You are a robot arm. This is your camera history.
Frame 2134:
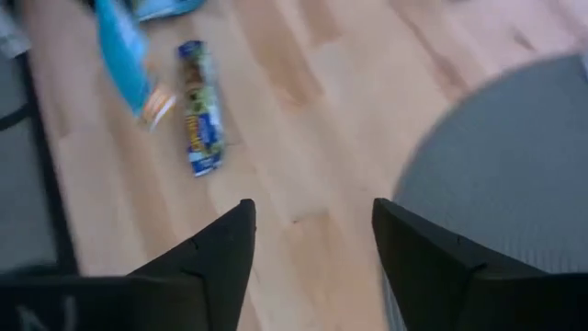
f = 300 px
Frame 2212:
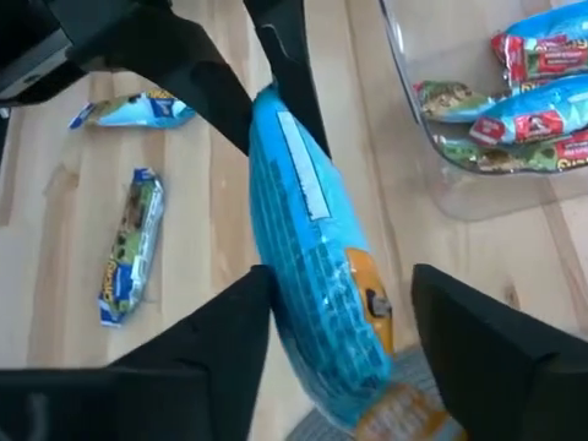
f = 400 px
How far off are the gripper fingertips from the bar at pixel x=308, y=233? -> 2.1 centimeters
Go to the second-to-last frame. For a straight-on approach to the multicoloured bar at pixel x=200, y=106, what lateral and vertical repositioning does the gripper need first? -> left: 9.5 centimeters, up: 1.0 centimeters
